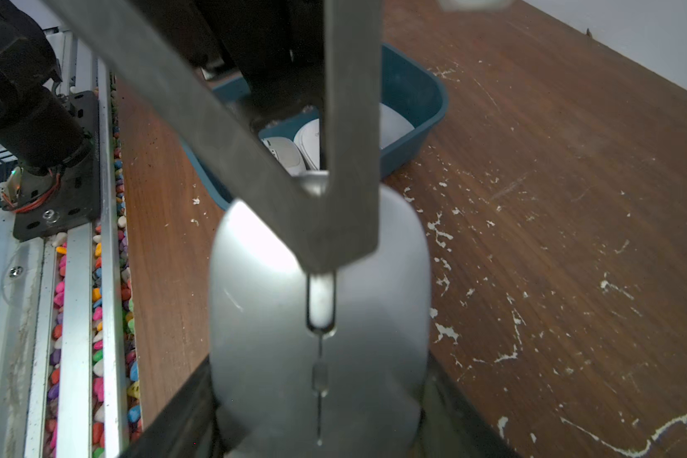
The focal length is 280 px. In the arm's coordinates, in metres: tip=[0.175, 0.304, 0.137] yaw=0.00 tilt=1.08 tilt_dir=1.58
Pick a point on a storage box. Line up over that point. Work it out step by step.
Storage box: at (418, 93)
Spot straight below the gripper: (313, 393)
Gap right in the picture ≈ 0.109 m
Gap up in the picture ≈ 0.246 m
Picture right, in the arm's axes = (cos(yaw), sin(yaw)) = (cos(0.00), sin(0.00)) = (1.000, 0.000)
Picture up, in the arm's axes = (-sin(yaw), cos(yaw)) = (0.000, 1.000)
Move = gap right * picture right + gap up * picture up = 0.109 * (1.000, 0.000) + 0.246 * (0.000, 1.000) = (0.109, 0.246) m
New position = tip + move = (0.175, 0.304) + (0.109, 0.246) = (0.284, 0.550) m
Distance to move = sqrt(0.109^2 + 0.246^2) = 0.269 m
Already lined up (within 0.02 m)? 0.269 >= 0.02, so no
